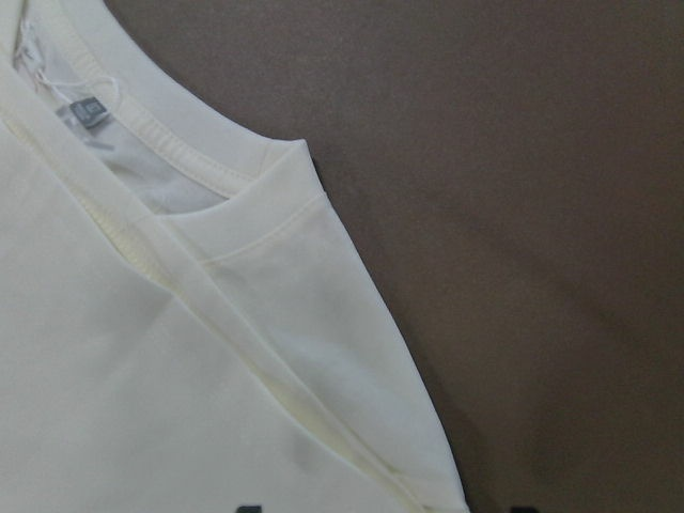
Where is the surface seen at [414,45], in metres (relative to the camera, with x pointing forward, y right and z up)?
(0.192, 0.028, 0.082)

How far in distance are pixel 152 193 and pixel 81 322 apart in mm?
59

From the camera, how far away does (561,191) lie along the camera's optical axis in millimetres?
175

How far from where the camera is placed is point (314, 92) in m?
0.197

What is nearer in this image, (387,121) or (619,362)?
(619,362)

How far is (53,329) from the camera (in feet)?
0.655

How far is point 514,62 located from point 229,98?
0.370ft

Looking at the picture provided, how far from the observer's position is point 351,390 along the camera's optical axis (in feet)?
0.578

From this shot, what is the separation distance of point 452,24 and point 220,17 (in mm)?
97

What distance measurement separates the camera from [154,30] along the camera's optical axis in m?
0.215

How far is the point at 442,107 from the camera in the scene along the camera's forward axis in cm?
18.7

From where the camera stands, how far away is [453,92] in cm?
18.7

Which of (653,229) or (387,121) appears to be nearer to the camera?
(653,229)

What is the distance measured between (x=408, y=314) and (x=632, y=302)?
7.4 cm

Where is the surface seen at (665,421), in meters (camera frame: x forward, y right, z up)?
(0.158, 0.103, -0.054)

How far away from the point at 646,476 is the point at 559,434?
2.8cm

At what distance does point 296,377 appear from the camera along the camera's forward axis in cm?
18.1

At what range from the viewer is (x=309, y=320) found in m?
0.182

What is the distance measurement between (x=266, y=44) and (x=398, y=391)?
14.8 centimetres

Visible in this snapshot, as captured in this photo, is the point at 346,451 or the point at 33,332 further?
the point at 33,332

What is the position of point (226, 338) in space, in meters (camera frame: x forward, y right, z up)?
(0.188, -0.045, -0.032)
